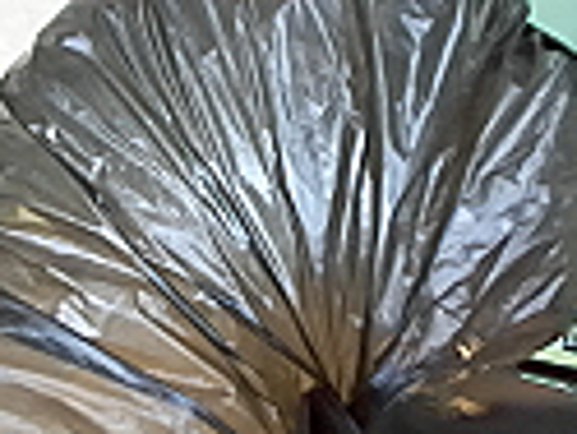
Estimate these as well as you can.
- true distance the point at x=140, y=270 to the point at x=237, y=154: 4.5 centimetres
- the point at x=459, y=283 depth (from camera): 13.2 centimetres
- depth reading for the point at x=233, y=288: 12.1 centimetres
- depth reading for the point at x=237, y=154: 12.5 centimetres
